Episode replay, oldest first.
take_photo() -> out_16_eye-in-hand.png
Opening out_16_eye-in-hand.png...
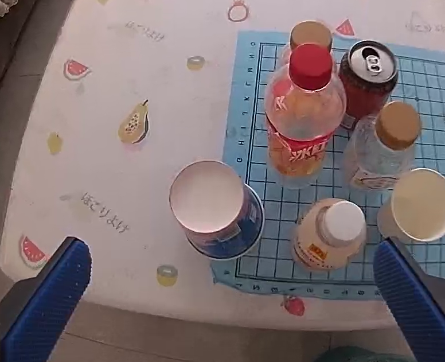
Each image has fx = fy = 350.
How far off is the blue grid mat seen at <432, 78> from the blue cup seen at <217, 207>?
0.370 metres
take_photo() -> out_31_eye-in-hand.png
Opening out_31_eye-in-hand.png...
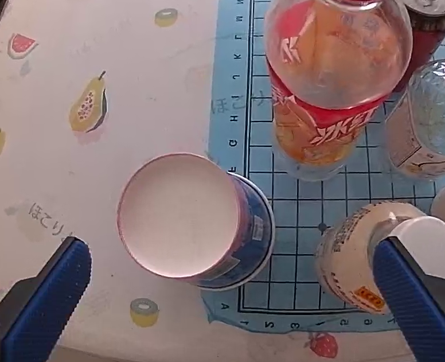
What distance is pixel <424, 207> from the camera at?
0.263 metres
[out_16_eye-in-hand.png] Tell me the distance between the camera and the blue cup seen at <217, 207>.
0.305 metres
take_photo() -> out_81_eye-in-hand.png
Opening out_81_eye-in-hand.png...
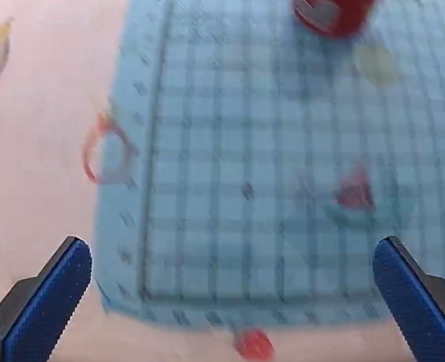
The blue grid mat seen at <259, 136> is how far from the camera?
0.230 metres
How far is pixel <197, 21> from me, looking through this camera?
0.250 metres
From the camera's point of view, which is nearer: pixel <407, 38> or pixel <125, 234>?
pixel <125, 234>
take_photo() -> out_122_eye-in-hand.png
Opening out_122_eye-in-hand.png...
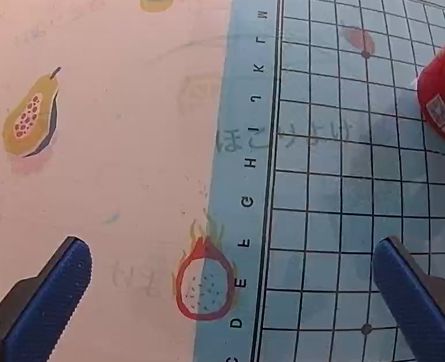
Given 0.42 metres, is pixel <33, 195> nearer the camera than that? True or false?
true
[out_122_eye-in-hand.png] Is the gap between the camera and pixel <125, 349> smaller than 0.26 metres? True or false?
true
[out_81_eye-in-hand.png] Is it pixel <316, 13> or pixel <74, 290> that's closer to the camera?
pixel <74, 290>
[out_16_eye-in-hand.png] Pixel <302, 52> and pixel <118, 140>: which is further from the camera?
pixel <118, 140>
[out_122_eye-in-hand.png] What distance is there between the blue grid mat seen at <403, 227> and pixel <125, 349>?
0.175 metres
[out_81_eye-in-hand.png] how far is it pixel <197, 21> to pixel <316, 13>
0.090 metres
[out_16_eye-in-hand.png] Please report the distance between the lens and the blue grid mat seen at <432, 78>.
0.430 metres
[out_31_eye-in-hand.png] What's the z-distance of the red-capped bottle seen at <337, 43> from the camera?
0.117 metres
